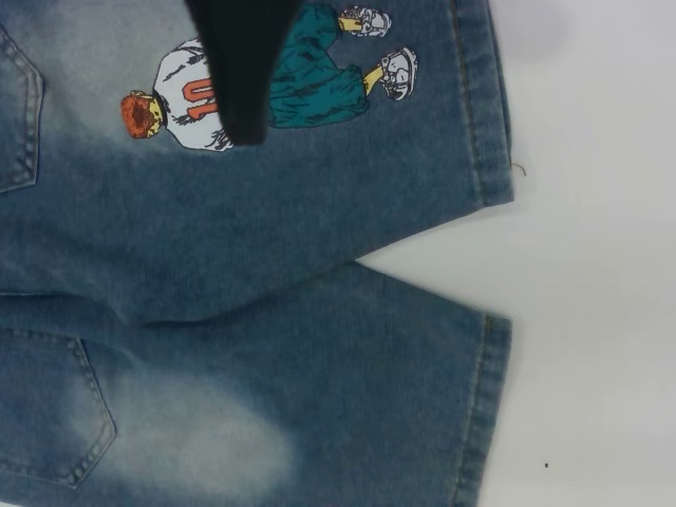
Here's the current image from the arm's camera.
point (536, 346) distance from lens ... 14.4 inches
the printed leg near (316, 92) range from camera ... 13.3 inches
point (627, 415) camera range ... 14.5 inches
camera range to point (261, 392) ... 16.1 inches
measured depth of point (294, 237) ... 14.6 inches
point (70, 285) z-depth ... 15.6 inches
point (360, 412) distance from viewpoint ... 15.7 inches
